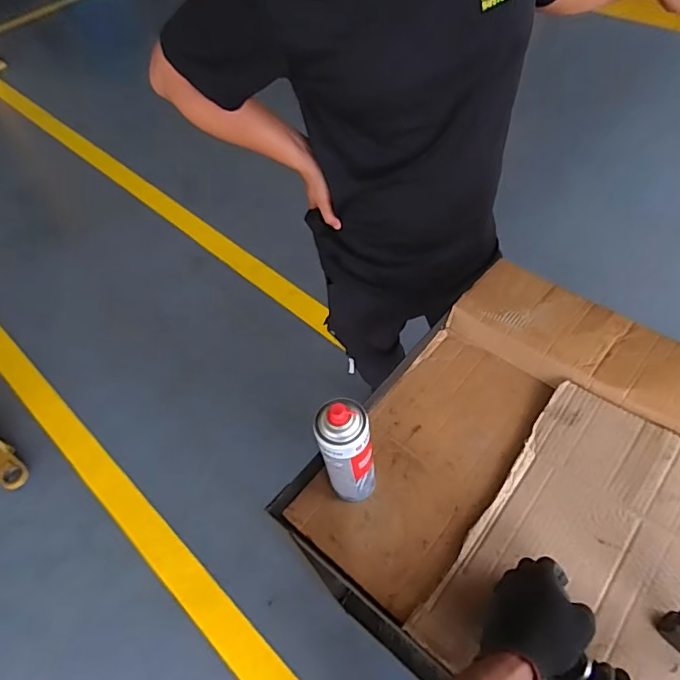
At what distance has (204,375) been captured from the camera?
6.729ft

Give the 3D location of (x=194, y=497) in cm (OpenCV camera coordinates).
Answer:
(-47.4, 51.3, 165.2)

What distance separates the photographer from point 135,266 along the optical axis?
2.266m

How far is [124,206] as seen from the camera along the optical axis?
233.3 centimetres

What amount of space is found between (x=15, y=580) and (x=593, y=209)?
2757 millimetres

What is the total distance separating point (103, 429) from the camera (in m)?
1.968

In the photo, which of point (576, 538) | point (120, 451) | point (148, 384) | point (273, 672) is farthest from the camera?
point (148, 384)

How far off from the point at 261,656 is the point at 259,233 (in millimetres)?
1966

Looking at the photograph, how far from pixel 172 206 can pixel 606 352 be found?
2.140 metres

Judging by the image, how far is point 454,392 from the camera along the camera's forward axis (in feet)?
2.663

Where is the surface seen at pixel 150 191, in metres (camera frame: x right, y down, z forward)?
(-0.945, -0.737, 2.523)

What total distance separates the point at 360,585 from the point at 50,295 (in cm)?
209.0

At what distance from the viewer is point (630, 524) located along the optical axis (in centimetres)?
66.7

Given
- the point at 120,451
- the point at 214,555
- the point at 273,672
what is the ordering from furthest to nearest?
the point at 120,451
the point at 214,555
the point at 273,672

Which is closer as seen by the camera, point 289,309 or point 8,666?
point 8,666

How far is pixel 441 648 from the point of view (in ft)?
1.987

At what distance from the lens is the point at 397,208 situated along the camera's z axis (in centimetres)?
84.4

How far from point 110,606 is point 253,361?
0.936 m

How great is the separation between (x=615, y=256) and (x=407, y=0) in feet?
6.872

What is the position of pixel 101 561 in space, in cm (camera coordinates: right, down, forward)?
(-71.3, 66.2, 151.4)

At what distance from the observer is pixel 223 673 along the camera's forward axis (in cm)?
134.9

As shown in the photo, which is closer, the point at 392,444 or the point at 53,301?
the point at 392,444

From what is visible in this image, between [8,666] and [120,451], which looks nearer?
[8,666]
